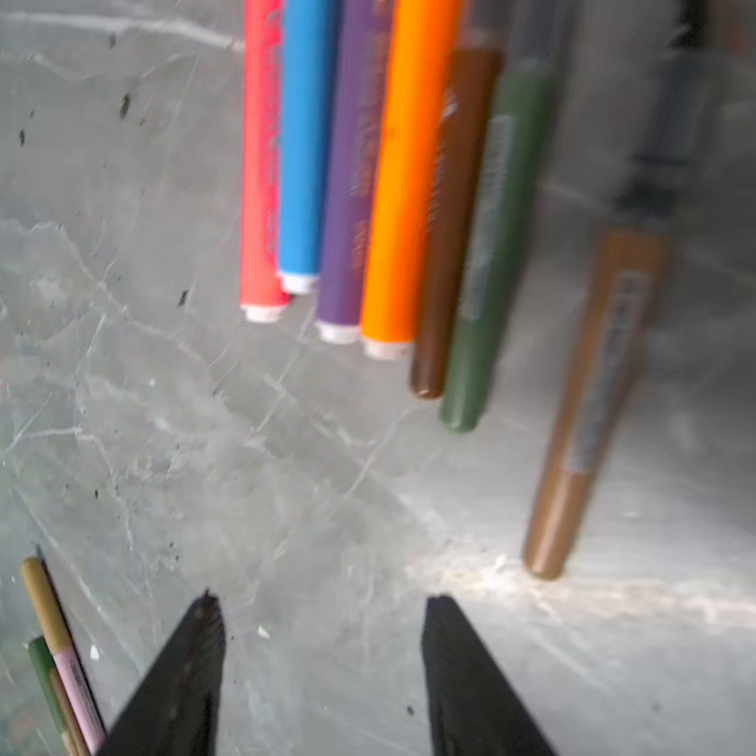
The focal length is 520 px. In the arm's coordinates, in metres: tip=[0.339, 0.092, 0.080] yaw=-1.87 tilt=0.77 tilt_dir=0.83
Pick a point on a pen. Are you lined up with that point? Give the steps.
Pen: at (634, 250)
Going straight down, the gripper lands at: (471, 488)
Offset right in the picture: about 0.035 m
Offset up in the picture: about 0.061 m
Picture right, in the arm's axes = (cos(yaw), sin(yaw)) = (cos(-1.87), sin(-1.87)) = (-0.295, -0.956)
Picture up, in the arm's axes = (-sin(yaw), cos(yaw)) = (0.956, -0.295)
Move = offset right * picture right + offset up * picture up = 0.035 * (-0.295, -0.956) + 0.061 * (0.956, -0.295) = (0.048, -0.051) m
Target = tip + move = (0.339, 0.092) + (0.048, -0.051) = (0.387, 0.041) m
Distance to move = sqrt(0.048^2 + (-0.051)^2) = 0.070 m
Lined up (within 0.02 m)? 0.070 >= 0.02, so no
